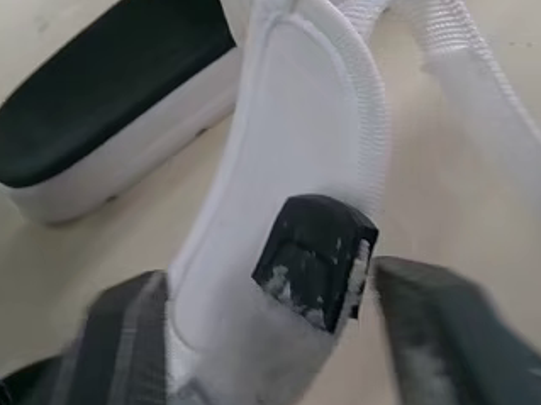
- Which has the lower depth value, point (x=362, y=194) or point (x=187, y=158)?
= point (x=362, y=194)
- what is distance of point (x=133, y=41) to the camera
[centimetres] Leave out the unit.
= 27.5
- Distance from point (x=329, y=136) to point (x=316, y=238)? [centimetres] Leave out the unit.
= 1.7
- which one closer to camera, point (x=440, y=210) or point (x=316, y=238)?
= point (x=316, y=238)
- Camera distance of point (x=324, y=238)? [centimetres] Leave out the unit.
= 9.6
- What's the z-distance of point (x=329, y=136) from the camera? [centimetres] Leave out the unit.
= 10.4
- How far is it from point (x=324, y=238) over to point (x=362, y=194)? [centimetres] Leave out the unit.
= 0.8
